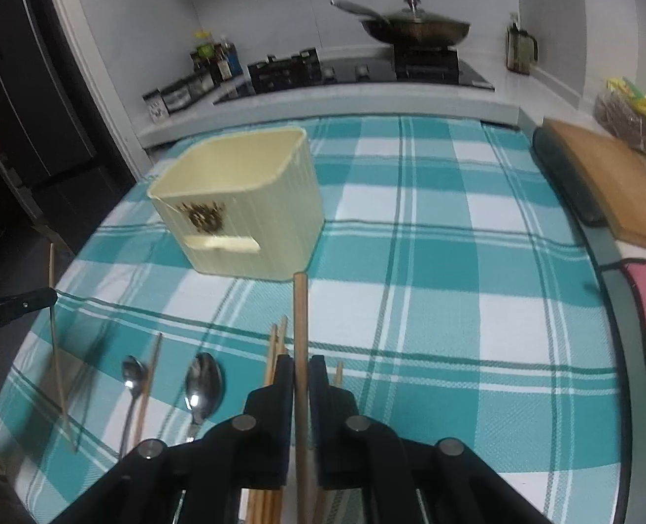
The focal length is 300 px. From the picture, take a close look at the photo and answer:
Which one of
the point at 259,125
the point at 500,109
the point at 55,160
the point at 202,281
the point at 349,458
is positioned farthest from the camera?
the point at 55,160

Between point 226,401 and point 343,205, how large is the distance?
284mm

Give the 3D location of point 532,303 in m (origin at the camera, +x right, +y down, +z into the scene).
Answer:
(0.220, 0.038, 0.258)

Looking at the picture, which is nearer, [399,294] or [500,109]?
[399,294]

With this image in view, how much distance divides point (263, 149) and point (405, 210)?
0.641 ft

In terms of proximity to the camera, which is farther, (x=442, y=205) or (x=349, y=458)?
(x=442, y=205)

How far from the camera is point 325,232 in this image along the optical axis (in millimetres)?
376

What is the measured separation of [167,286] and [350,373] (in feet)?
0.856

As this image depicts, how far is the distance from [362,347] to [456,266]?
5.45 inches

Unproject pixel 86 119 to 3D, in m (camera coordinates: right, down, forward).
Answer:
(-0.695, -0.453, 0.631)

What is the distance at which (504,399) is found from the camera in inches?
8.04

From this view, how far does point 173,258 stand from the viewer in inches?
15.54

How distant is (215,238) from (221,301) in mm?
75

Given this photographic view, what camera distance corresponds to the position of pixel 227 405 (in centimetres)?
24.2

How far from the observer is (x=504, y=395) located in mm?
206

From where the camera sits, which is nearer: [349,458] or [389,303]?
[349,458]

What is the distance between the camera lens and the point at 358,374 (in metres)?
0.248

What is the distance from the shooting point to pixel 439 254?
0.324 m

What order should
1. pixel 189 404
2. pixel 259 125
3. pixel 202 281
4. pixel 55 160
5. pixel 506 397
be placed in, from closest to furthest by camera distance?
pixel 506 397, pixel 189 404, pixel 202 281, pixel 259 125, pixel 55 160

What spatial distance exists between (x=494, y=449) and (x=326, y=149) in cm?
52.0

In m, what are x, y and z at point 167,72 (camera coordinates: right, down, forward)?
(-0.529, -0.693, 0.816)

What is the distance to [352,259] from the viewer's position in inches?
13.38

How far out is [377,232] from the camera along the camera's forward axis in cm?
36.2
